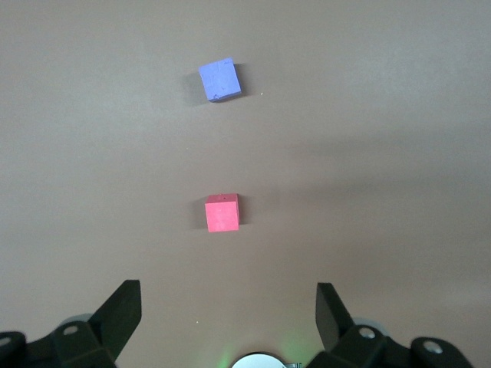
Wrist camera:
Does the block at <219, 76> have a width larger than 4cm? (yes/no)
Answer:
yes
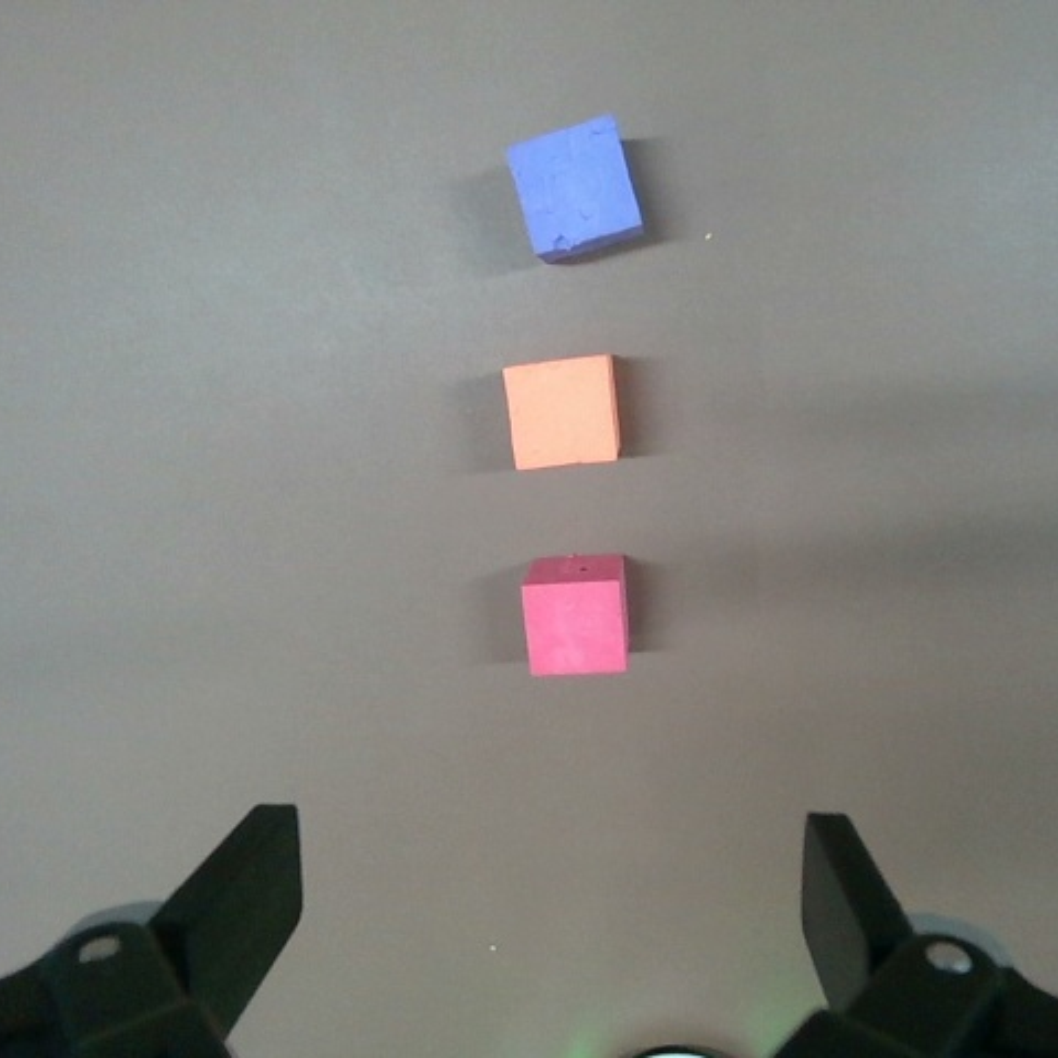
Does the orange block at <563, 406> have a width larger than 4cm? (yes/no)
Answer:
yes
